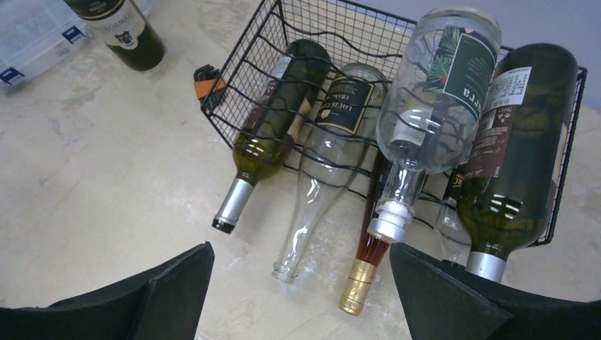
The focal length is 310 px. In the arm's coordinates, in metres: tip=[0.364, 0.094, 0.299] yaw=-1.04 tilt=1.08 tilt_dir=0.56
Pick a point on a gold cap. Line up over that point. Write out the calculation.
Gold cap: at (363, 269)
Spot straight below the gripper: (313, 271)
Error right in the picture ≈ 0.061 m
Error up in the picture ≈ 0.000 m
Picture right, in the arm's axes = (cos(yaw), sin(yaw)) = (cos(-1.04), sin(-1.04)) = (0.506, -0.862)
Picture up, in the arm's axes = (-sin(yaw), cos(yaw)) = (0.862, 0.506)
Move = error right × picture right + error up × picture up = 0.061 × (0.506, -0.862) + 0.000 × (0.862, 0.506) = (0.031, -0.053) m
Target = tip + move = (0.364, 0.094) + (0.031, -0.053) = (0.395, 0.041) m
Distance to move = √(0.031² + (-0.053)²) = 0.061 m
Lined up before the move (within 0.02 m)? 0.061 ≥ 0.02, so no
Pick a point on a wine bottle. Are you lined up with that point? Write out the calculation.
Wine bottle: at (347, 113)
Spot straight below the gripper: (313, 271)
Error right in the picture ≈ 0.048 m
Error up in the picture ≈ 0.186 m
Picture right, in the arm's axes = (cos(yaw), sin(yaw)) = (cos(-1.04), sin(-1.04)) = (0.506, -0.862)
Picture up, in the arm's axes = (-sin(yaw), cos(yaw)) = (0.862, 0.506)
Move = error right × picture right + error up × picture up = 0.048 × (0.506, -0.862) + 0.186 × (0.862, 0.506) = (0.185, 0.053) m
Target = tip + move = (0.364, 0.094) + (0.185, 0.053) = (0.549, 0.147) m
Distance to move = √(0.185² + 0.053²) = 0.192 m
Lined up (within 0.02 m)? 0.192 ≥ 0.02, so no
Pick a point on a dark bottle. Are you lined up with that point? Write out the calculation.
Dark bottle: at (372, 248)
Spot straight below the gripper: (313, 271)
Error right in the picture ≈ 0.073 m
Error up in the picture ≈ 0.024 m
Picture right, in the arm's axes = (cos(yaw), sin(yaw)) = (cos(-1.04), sin(-1.04)) = (0.506, -0.862)
Picture up, in the arm's axes = (-sin(yaw), cos(yaw)) = (0.862, 0.506)
Move = error right × picture right + error up × picture up = 0.073 × (0.506, -0.862) + 0.024 × (0.862, 0.506) = (0.058, -0.051) m
Target = tip + move = (0.364, 0.094) + (0.058, -0.051) = (0.422, 0.043) m
Distance to move = √(0.058² + (-0.051)²) = 0.077 m
Lined up (within 0.02 m)? 0.077 ≥ 0.02, so no
